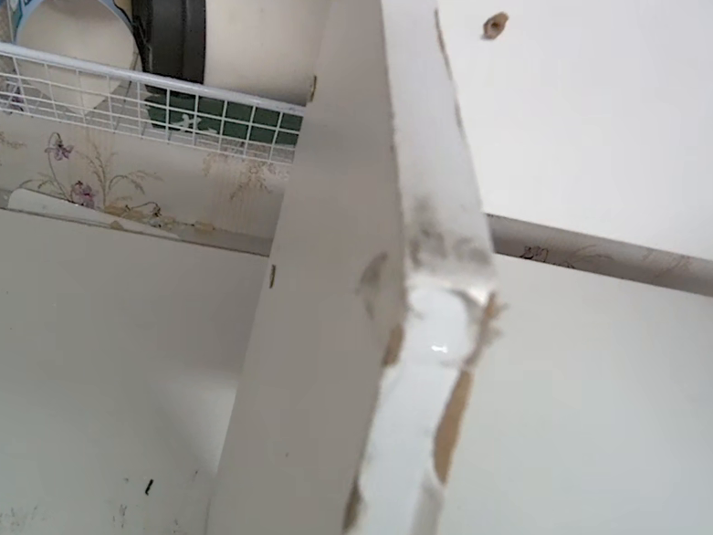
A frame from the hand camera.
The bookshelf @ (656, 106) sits 0.176 m from the camera.
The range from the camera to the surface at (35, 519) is 0.363 m.
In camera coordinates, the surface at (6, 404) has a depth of 0.399 m.
